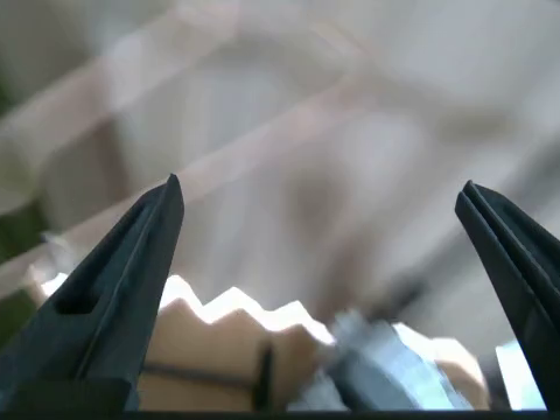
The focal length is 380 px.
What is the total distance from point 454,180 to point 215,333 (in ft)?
2.526

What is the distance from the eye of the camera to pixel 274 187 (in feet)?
2.251

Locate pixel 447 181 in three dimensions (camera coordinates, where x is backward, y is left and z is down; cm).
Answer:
(-67.1, -30.2, -5.1)

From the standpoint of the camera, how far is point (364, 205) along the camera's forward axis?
730 mm

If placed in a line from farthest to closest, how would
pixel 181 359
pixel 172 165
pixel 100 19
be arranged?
pixel 181 359 → pixel 172 165 → pixel 100 19

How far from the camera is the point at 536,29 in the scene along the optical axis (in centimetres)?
44.1

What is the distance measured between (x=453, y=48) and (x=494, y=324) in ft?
3.386

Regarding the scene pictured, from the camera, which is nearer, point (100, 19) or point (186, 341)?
point (100, 19)

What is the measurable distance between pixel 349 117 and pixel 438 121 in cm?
13.5

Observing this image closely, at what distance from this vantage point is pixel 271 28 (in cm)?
44.6

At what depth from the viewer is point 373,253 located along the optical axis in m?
0.881

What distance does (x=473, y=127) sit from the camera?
1.863 ft

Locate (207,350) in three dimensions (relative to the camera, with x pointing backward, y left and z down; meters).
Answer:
(-1.068, 0.199, 0.392)

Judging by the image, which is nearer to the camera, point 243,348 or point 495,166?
point 495,166

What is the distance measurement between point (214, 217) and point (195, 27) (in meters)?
0.393

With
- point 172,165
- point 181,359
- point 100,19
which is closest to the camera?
point 100,19

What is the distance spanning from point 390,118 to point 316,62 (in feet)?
0.481

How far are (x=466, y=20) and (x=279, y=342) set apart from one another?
95.1 centimetres

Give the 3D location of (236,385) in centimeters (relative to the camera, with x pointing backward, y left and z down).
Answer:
(-103.9, 11.6, 47.8)

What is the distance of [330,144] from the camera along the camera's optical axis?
59.8 centimetres

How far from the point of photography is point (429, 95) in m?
0.521

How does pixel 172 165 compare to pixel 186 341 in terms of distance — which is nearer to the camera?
pixel 172 165

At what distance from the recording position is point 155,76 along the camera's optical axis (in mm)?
501
